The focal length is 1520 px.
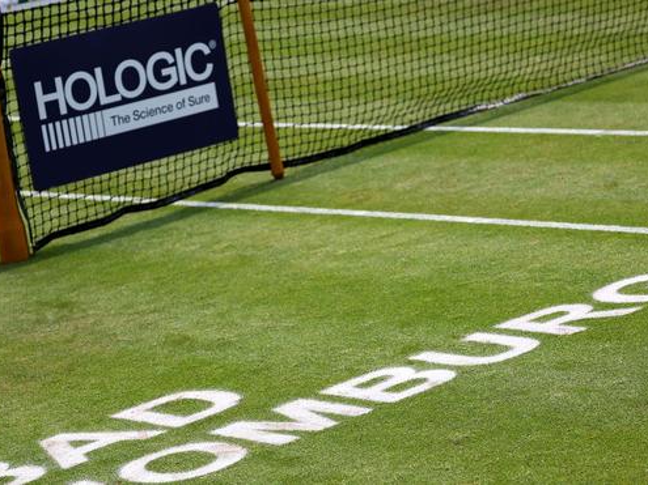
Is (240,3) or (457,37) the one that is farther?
(457,37)

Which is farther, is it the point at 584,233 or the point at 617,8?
the point at 617,8

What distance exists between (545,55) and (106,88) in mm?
6780

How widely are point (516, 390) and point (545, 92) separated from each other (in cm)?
861

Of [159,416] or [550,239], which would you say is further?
[550,239]

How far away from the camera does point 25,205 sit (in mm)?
13510

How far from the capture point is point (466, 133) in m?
14.8

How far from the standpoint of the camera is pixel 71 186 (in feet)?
49.8

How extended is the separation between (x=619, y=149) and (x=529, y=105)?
8.00 feet

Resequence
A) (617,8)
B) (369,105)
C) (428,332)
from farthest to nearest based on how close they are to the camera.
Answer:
(617,8) > (369,105) > (428,332)

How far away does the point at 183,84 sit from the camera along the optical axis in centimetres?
1359

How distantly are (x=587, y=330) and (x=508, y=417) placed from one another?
1.38 m

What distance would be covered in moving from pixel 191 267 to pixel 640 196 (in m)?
3.50

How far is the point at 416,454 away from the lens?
7380 millimetres

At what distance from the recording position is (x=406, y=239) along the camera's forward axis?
11.4 meters

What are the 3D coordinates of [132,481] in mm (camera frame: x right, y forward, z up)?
(-938, 7479, -1176)

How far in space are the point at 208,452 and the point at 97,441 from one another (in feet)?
2.34

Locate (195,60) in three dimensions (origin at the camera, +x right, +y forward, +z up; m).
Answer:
(-1.15, 13.69, 1.64)

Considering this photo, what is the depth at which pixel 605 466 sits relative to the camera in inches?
274

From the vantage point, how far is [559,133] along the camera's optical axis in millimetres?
14205

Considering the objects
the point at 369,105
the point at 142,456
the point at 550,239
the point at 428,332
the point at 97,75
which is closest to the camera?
the point at 142,456

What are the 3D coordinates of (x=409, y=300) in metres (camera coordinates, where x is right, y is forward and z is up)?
(0.55, 9.91, -0.38)

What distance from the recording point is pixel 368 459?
7397mm
